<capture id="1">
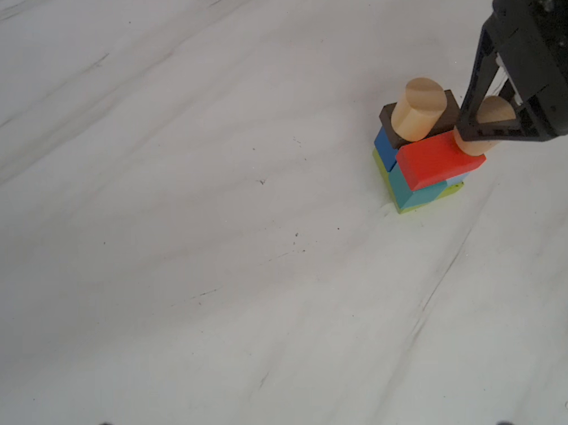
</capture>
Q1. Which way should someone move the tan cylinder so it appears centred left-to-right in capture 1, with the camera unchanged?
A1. left

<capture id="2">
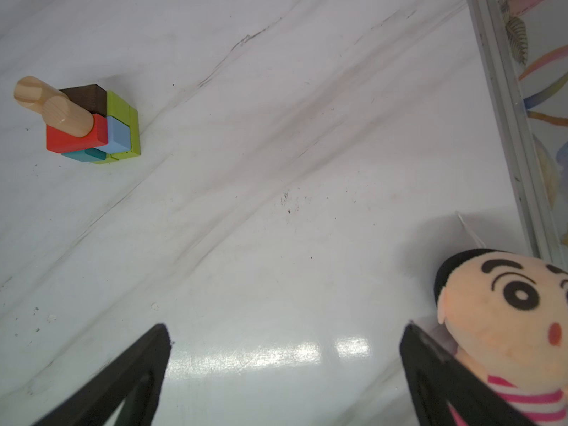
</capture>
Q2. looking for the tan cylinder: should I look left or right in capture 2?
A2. left

